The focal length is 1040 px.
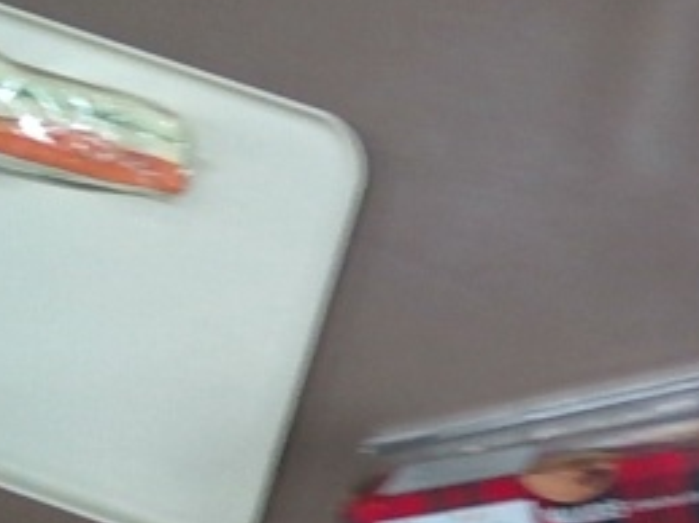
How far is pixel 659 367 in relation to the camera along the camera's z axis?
0.565m

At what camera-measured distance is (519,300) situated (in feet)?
1.923

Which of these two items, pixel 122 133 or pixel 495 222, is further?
pixel 122 133

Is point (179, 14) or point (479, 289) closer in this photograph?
point (479, 289)

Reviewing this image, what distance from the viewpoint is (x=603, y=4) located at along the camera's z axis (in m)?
0.582

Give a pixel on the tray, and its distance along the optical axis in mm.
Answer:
[66, 343], 648 mm

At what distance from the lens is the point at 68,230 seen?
0.649m

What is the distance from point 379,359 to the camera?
1.981 ft

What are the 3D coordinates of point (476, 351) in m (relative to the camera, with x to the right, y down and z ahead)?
(0.072, 0.052, 0.591)

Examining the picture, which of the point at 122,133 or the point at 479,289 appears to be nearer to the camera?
the point at 479,289

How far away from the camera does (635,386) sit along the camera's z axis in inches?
22.33

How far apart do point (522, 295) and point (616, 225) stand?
0.217 feet

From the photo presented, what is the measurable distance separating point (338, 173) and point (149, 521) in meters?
0.234

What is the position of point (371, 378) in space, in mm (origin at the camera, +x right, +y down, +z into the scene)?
(13, 68, 605)

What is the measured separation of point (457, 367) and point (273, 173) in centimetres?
15.2

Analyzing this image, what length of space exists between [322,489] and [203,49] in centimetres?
26.1

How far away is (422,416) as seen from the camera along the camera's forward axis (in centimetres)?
59.6

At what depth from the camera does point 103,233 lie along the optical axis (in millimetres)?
644
